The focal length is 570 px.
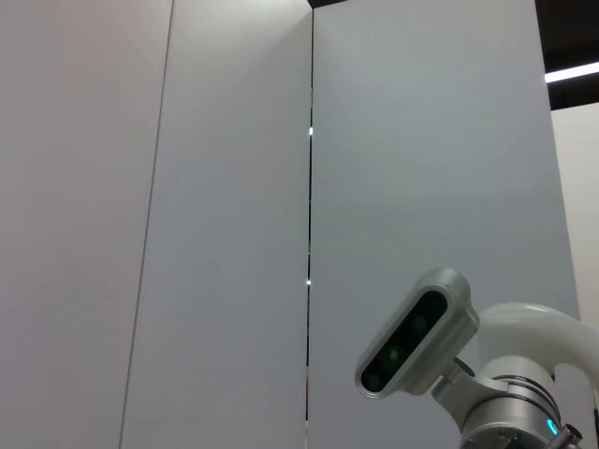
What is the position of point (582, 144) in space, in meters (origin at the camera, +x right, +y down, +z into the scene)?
(1.377, -0.393, 2.743)

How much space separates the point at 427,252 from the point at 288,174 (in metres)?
0.26

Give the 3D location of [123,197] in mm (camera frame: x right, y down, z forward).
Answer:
(-174, -30, 585)

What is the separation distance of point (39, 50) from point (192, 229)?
264 mm

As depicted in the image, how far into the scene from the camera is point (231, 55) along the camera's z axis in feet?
2.71

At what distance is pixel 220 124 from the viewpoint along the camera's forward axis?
77.4 cm

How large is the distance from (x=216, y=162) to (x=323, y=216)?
29.7 centimetres

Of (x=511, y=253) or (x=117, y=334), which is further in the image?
(x=511, y=253)

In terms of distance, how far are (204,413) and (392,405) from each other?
0.32 m

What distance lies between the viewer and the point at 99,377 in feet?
1.75

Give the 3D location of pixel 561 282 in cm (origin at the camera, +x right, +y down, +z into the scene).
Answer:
(37.0, 7.8, 79.6)

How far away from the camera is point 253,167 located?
843 mm

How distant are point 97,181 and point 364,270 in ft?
1.65

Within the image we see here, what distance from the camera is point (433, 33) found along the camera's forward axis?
99.7 cm

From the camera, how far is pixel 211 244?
72.3cm

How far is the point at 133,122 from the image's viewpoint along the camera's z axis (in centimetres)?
61.2

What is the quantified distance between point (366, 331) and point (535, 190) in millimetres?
332

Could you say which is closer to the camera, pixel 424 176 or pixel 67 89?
pixel 67 89

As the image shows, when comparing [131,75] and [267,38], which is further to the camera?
[267,38]

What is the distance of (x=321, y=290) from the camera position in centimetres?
96.2

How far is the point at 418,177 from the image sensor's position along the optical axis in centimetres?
93.5
